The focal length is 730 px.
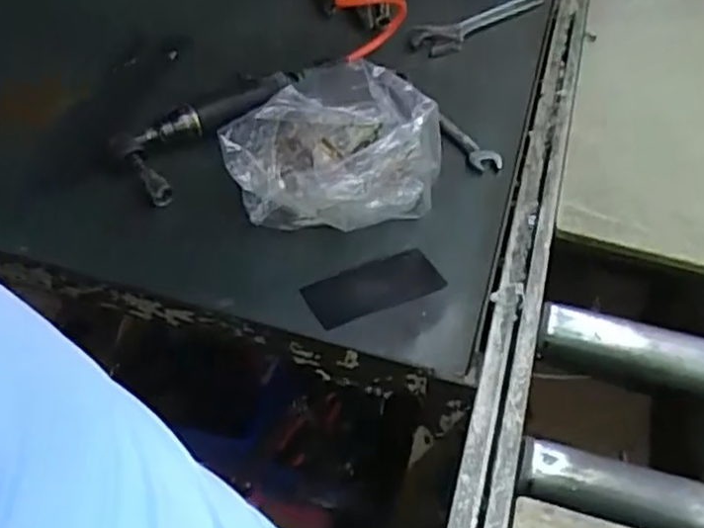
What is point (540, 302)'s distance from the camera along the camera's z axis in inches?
26.00

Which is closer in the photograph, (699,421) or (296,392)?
(296,392)

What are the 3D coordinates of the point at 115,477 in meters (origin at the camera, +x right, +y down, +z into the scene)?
(-0.067, 0.060, 0.207)

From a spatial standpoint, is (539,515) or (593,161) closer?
(539,515)

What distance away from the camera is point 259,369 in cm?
99.7

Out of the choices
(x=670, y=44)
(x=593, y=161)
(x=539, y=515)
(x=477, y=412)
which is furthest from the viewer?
(x=670, y=44)

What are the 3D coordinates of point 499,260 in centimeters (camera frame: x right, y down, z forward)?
(13.7, -0.4, 67.9)

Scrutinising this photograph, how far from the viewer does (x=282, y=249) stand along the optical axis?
0.67 m

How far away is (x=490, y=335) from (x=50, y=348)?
45.0 centimetres

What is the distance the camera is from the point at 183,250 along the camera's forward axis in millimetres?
656

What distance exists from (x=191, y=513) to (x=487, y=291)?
1.505ft

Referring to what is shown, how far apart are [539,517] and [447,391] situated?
113mm

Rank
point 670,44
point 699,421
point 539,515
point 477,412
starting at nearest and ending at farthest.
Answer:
1. point 539,515
2. point 477,412
3. point 670,44
4. point 699,421

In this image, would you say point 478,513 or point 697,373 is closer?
point 478,513

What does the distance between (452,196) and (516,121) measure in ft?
0.52

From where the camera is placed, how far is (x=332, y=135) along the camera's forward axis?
715 millimetres

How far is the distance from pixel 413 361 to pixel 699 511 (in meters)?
0.23

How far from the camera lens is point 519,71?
33.69 inches

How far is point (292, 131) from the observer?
2.333 ft

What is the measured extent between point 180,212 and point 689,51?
66.4 cm

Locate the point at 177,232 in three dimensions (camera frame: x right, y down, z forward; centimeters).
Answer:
(-16.2, -2.9, 67.7)

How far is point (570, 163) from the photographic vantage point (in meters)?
0.78

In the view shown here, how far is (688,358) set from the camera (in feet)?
2.10
